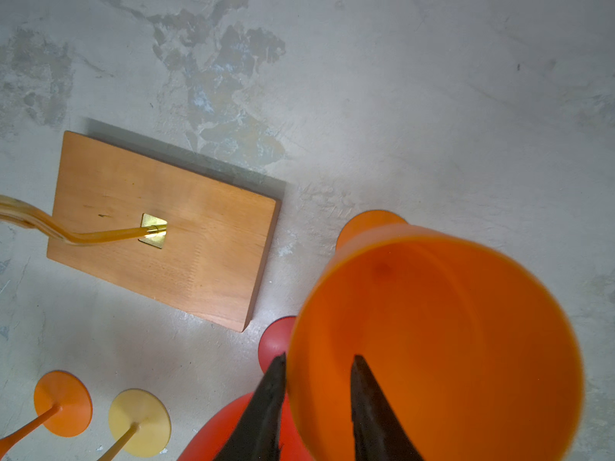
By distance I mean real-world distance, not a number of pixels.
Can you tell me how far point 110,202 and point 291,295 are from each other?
7.42 inches

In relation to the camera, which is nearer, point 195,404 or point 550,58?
point 550,58

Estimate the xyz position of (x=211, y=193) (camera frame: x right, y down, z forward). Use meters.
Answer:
(-0.084, -0.031, 0.233)

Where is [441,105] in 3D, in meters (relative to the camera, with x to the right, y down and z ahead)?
(0.114, -0.099, 0.213)

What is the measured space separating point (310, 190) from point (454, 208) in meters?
0.127

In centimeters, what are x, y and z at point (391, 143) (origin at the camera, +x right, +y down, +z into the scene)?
(7.4, -7.2, 22.3)

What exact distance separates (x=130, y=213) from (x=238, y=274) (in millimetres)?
115

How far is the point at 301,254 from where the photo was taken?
24.7 centimetres

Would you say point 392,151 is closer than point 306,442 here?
No

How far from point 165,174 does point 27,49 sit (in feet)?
0.661

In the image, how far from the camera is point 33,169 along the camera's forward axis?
0.287 meters

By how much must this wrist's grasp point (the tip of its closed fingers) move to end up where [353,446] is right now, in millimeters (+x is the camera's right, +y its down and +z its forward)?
(14, 26, 2)

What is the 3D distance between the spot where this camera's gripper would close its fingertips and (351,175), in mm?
171

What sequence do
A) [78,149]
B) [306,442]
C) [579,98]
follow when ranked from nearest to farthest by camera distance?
[306,442] < [579,98] < [78,149]

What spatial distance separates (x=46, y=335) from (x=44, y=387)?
59 millimetres

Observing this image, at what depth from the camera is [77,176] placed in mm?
254

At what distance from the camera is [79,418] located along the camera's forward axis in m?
0.310

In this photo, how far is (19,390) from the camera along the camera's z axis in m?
0.323

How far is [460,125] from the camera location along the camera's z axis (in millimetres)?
212

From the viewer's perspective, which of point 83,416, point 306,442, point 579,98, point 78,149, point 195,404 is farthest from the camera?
point 83,416

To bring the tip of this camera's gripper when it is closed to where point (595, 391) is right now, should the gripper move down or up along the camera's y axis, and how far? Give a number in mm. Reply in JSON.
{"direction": "down", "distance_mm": 82}

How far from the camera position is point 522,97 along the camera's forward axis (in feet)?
0.664

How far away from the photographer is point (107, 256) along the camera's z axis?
258 millimetres

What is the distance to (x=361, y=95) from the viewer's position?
0.223 metres

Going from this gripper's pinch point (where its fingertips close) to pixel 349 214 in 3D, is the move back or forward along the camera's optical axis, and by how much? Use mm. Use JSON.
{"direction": "forward", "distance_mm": 141}

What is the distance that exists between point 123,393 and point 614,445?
47.9 centimetres
